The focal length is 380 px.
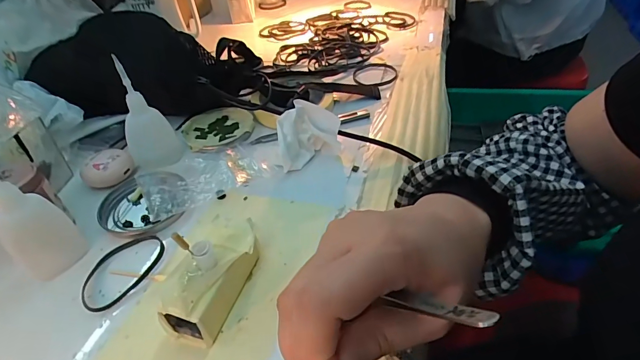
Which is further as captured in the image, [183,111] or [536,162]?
[183,111]

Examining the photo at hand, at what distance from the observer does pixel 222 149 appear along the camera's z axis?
404 mm

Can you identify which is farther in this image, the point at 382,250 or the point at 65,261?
the point at 65,261

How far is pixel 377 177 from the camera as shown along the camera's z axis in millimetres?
356

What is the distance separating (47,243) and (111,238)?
0.044 m

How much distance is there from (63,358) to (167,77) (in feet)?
0.960

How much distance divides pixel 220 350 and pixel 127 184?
0.679 ft

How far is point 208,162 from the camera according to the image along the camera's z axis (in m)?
0.387

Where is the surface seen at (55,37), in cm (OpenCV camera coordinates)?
(-31.0, -16.7, 44.4)

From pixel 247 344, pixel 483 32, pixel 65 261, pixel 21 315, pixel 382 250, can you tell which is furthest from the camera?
pixel 483 32

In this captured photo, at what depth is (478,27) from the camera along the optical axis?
1043mm

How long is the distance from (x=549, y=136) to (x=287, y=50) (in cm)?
41.2

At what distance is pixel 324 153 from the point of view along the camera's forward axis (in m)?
0.389

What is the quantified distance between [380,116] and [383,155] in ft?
0.258

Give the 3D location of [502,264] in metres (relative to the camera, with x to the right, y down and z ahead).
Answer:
(0.111, 0.052, 0.231)

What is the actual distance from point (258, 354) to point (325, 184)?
165 mm

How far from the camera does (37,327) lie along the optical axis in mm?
267

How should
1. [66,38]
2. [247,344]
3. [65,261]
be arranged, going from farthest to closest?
[66,38] > [65,261] > [247,344]

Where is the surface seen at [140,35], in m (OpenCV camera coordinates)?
(-0.223, -0.179, 0.471)

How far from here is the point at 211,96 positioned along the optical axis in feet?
1.463

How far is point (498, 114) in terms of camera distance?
0.776m

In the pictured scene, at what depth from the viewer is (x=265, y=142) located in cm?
41.7

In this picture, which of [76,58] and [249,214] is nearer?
[249,214]
